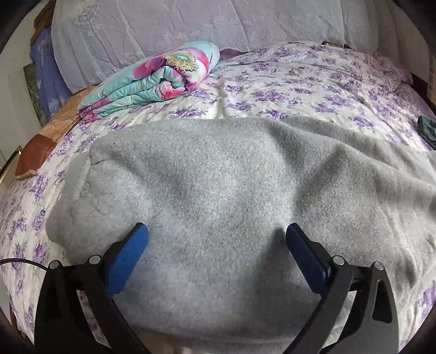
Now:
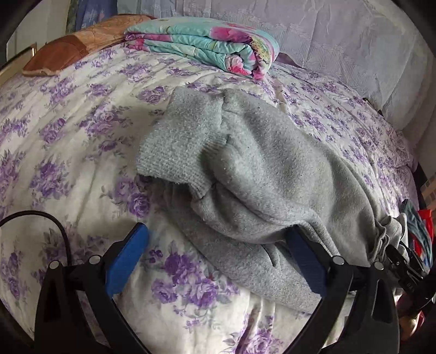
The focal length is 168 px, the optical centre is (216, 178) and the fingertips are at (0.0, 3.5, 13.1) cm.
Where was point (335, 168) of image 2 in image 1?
[278, 138]
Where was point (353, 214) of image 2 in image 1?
[336, 183]
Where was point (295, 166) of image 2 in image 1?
[181, 178]
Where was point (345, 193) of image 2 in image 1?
[308, 164]
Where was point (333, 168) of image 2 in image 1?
[276, 140]
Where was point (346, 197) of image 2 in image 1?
[312, 170]
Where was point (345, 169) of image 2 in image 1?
[295, 133]
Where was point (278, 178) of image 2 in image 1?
[171, 201]
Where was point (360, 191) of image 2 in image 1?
[335, 148]
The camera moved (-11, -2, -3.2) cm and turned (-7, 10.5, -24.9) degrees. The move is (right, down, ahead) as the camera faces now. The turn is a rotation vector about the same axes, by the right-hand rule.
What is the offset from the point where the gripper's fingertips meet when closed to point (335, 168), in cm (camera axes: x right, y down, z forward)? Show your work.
Same point in image 1: (278, 138)
Lens distortion: too large to triangulate
Depth by eye ≈ 17.6 cm
Right of the camera ≈ 15.3 cm
Down from the camera ≈ -1.4 cm
From the fingertips = (right, down, depth) - fingertips = (15.3, -1.4, 17.6) - (0.0, 3.5, 13.1) = (15.3, -4.9, 4.5) cm
Would closing now pinch that exact spot? no
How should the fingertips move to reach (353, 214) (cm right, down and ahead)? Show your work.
Same point in image 1: (336, 183)
Lens distortion: too large to triangulate
Depth by eye ≈ 16.0 cm
Right of the camera ≈ 17.8 cm
Down from the camera ≈ 4.6 cm
From the fingertips = (right, down, depth) - fingertips = (17.8, 4.6, 16.0) - (0.0, 3.5, 13.1) = (17.8, 1.1, 2.9) cm
Would closing now pinch that exact spot? no
